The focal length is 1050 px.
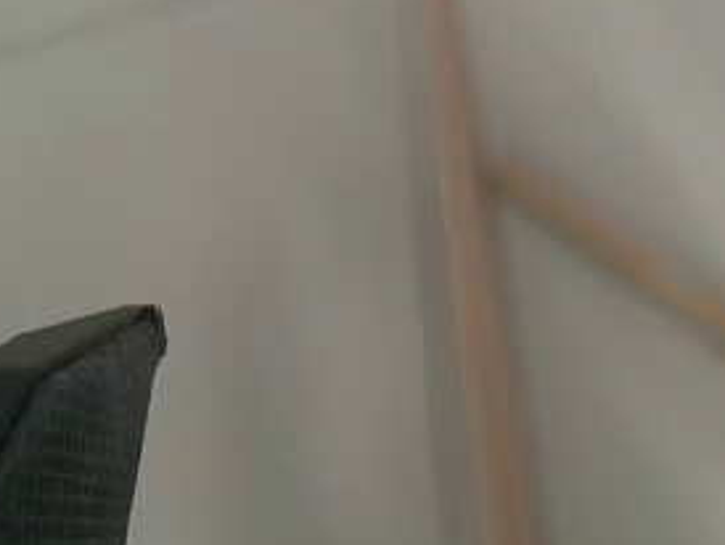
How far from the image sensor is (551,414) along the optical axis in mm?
180

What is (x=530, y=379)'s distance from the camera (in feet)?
0.599

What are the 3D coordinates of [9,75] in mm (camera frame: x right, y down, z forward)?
(-75, -42, 228)

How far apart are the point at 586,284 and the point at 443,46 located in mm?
60

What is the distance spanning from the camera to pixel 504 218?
0.198 meters

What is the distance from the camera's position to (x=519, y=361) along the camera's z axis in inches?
7.26

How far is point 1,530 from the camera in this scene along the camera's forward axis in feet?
0.222

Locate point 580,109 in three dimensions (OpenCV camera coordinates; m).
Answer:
(0.043, -0.032, 0.206)

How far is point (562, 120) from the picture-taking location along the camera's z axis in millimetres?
206

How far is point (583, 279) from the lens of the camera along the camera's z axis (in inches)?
7.50

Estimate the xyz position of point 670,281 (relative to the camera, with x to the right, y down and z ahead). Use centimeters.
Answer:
(5.6, 0.2, 18.8)

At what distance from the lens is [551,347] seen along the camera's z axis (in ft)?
0.607

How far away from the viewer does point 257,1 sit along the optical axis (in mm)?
227
